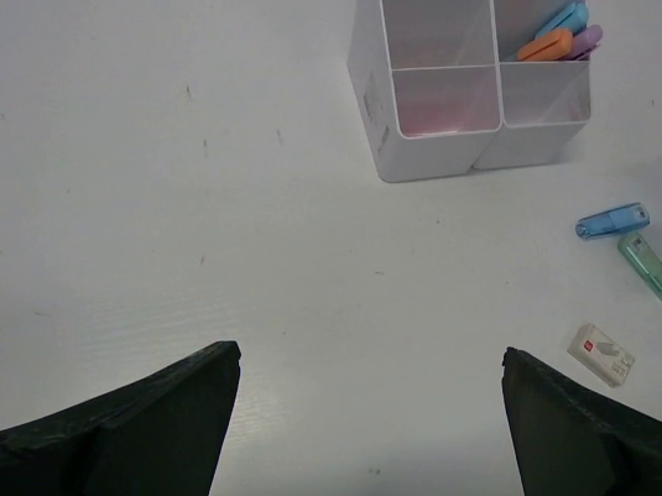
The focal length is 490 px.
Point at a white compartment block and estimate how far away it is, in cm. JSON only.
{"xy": [449, 110], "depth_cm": 43.5}
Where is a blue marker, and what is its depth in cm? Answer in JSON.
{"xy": [625, 219], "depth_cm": 48.2}
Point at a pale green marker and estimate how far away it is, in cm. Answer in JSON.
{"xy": [632, 246], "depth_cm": 47.5}
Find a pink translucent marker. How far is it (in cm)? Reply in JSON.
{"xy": [587, 42], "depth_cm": 40.3}
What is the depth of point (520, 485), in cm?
39.0
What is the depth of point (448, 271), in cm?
43.1
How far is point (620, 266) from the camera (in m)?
0.479
